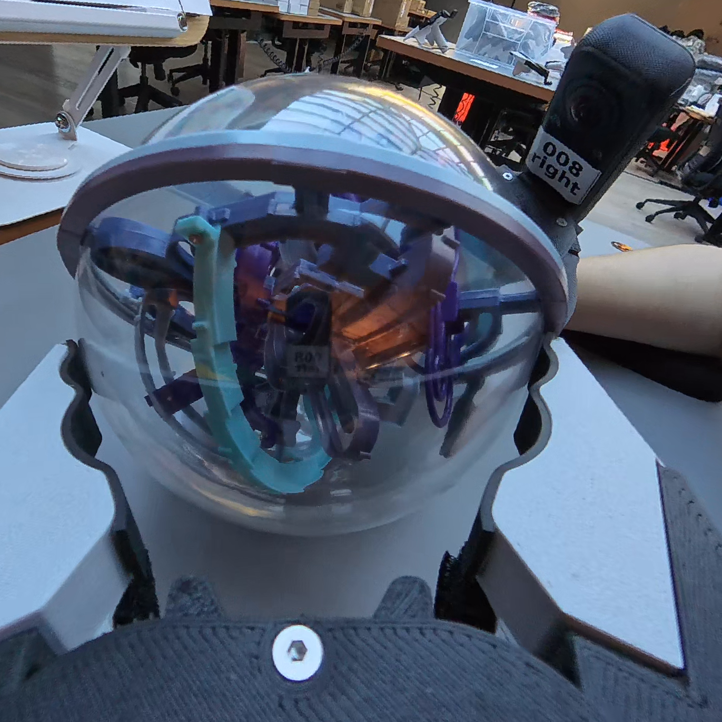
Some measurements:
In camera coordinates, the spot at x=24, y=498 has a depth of 6.7 cm.
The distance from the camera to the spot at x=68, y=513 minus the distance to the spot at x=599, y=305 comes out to -32.2 cm.
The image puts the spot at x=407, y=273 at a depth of 10.2 cm.
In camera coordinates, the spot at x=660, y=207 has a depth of 451.1 cm.
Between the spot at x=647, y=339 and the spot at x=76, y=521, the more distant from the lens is the spot at x=647, y=339.
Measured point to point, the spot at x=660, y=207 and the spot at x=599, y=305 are 510.6 cm apart.
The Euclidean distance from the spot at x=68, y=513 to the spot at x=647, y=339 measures 45.2 cm.
